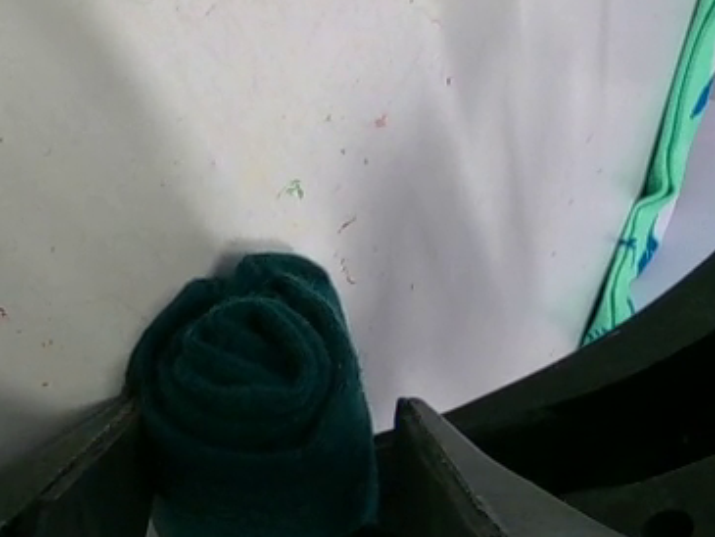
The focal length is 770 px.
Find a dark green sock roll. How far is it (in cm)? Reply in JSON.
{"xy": [243, 373], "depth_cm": 13.2}
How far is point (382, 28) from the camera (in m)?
0.183
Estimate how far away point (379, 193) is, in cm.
21.1
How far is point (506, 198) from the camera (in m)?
0.316
